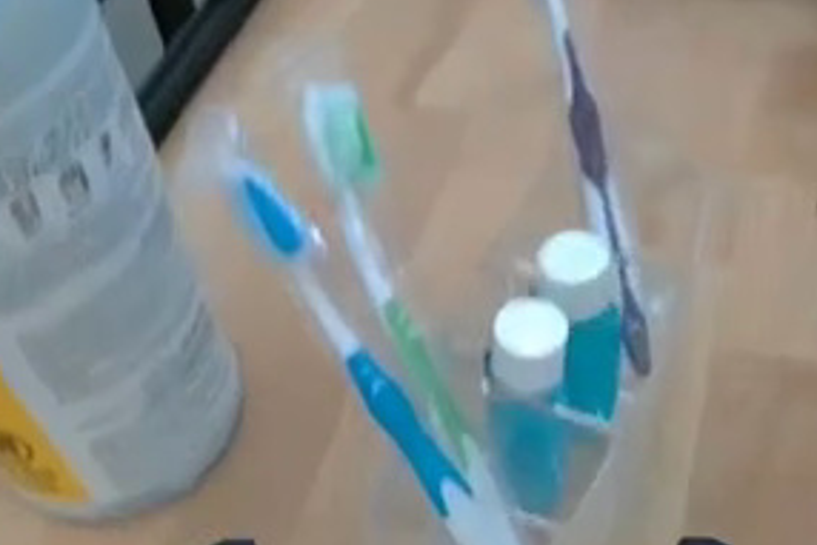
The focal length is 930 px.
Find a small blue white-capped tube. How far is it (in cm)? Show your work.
Pixel: (575, 258)
Opposite edges: (568, 233), (599, 419)
Apparent span = √((599 - 568)² + (419 - 233)²) = 189 px
Physical span ≈ 6.1 cm
Depth = focal length × physical span / apparent span = 930 × 6.1 / 189 = 30.0 cm
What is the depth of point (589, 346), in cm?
29.1
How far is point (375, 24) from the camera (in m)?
0.546
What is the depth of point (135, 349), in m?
0.306
